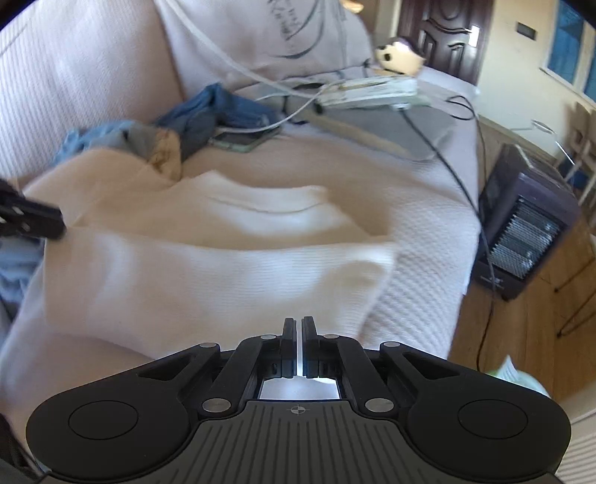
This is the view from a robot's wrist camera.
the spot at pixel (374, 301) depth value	21.5 centimeters
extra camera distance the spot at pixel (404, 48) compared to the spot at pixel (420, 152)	62.1 centimeters
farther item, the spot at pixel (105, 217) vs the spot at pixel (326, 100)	the spot at pixel (326, 100)
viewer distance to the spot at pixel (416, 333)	23.0 centimeters
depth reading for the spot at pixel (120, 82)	36.7 centimeters
